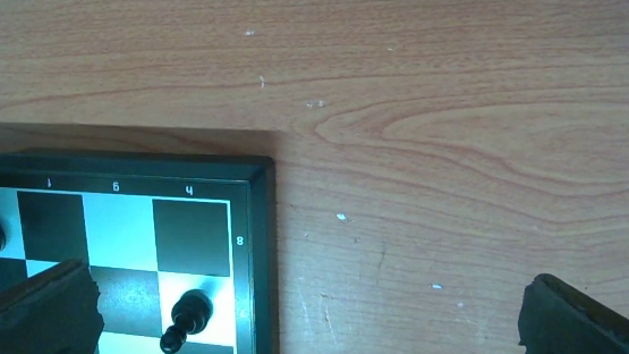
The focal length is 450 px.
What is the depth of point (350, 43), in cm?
16.9
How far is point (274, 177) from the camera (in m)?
0.182
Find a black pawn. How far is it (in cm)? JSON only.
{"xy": [189, 312], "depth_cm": 17.8}
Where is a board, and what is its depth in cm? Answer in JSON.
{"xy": [162, 227], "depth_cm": 17.9}
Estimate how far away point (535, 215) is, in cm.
16.9
